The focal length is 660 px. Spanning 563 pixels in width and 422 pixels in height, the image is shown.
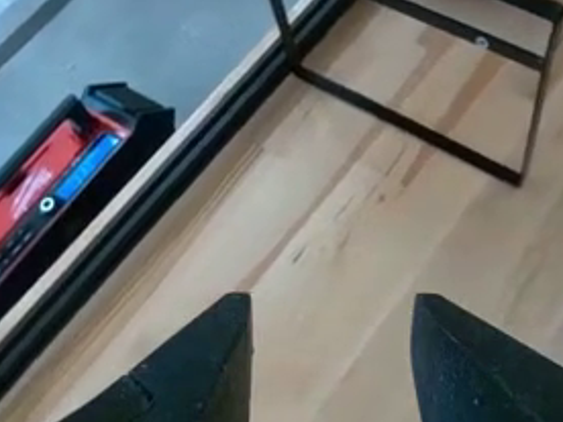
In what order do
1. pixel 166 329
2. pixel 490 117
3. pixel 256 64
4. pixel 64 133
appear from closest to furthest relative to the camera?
pixel 166 329 < pixel 490 117 < pixel 256 64 < pixel 64 133

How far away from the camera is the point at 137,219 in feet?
1.63

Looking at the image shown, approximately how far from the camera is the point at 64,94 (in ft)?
5.84

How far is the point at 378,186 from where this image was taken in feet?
1.59

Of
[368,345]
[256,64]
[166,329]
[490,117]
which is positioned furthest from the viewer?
[256,64]

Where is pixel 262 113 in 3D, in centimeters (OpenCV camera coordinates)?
(-1.6, -7.9, 53.8)

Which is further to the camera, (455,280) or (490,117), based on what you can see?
(490,117)

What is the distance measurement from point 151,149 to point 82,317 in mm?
740

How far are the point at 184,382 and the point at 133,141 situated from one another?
3.640ft

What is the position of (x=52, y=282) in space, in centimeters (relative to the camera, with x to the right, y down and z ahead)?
(-16.7, 5.2, 48.1)

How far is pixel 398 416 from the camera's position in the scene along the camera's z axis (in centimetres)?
40.8

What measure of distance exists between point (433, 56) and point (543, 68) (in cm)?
19.9

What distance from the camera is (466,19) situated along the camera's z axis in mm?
353

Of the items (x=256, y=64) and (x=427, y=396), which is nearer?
(x=427, y=396)

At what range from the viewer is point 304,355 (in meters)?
0.44

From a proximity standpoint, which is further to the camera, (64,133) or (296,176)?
(64,133)

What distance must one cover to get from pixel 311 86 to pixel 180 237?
0.536 feet

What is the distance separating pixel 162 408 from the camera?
6.7 cm

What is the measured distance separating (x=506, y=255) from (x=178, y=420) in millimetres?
412

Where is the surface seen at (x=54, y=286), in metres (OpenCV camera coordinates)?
(-0.165, 0.055, 0.478)

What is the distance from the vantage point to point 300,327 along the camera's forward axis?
0.45m

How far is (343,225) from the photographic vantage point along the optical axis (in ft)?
1.56

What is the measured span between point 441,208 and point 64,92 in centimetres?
152.4
